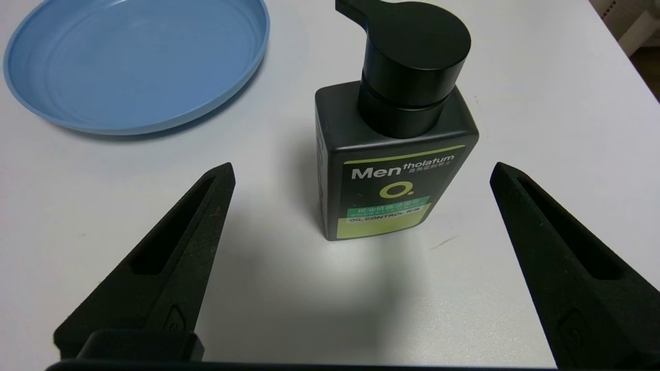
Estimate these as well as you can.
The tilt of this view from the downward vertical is 29°.
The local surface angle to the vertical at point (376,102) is 1°.
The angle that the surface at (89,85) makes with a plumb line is 88°.
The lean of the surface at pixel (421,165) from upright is 0°.
